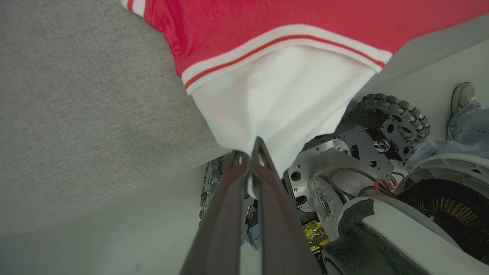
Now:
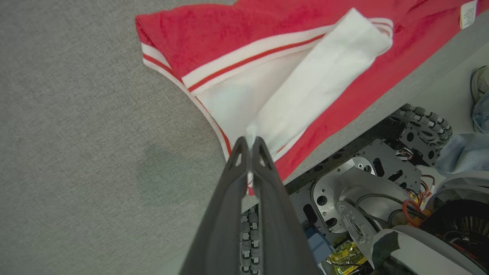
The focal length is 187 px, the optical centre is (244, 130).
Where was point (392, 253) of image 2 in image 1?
[364, 219]
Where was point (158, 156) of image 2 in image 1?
[127, 54]
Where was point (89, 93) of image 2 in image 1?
out of view
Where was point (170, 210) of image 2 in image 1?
[133, 125]
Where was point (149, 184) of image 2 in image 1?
[112, 87]
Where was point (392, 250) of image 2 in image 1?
[365, 216]
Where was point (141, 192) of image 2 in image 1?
[101, 95]
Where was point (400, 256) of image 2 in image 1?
[373, 222]
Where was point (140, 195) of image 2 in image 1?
[100, 99]
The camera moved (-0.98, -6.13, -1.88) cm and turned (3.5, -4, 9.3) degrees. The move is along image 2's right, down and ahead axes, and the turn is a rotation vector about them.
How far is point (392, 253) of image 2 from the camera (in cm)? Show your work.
In image 1: (364, 219)
Lens distortion: too large to triangulate
Estimated depth ≈ 23.4 cm
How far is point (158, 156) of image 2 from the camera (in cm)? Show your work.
In image 1: (127, 54)
Lens distortion: small
Corrected for the turn = (127, 54) rotated by (-3.5, 4, -9.3) degrees = (137, 87)
Disparity in y = 87 − 156 = -69 px
Pixels from centre = 87 − 130 = -43 px
Depth = (focal length × move down − pixels from centre × move ahead) ÷ disparity = (187 × (-6.13) − (-43) × (-1.88)) ÷ (-69) = (-1146.31 − 80.84) ÷ (-69) = -1227.15 ÷ (-69) = 17.8 cm
